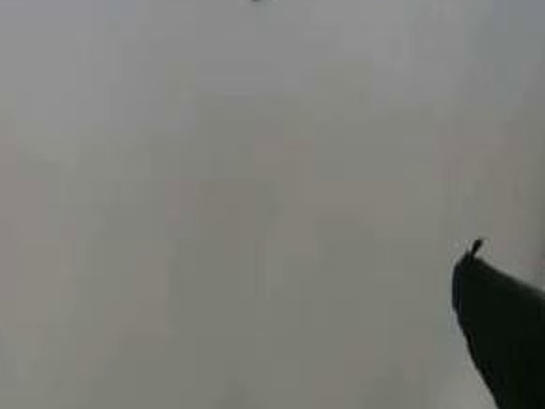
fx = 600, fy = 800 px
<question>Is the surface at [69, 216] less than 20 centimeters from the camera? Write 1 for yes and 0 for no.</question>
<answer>0</answer>
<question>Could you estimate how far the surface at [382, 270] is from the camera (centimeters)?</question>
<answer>38.3 centimeters</answer>
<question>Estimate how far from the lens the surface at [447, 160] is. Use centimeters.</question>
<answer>38.3 centimeters</answer>
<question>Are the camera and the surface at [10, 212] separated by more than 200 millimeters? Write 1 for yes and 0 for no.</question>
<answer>1</answer>
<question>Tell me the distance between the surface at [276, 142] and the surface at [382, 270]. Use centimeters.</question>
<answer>8.9 centimeters</answer>
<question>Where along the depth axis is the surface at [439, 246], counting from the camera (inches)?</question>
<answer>15.3 inches</answer>
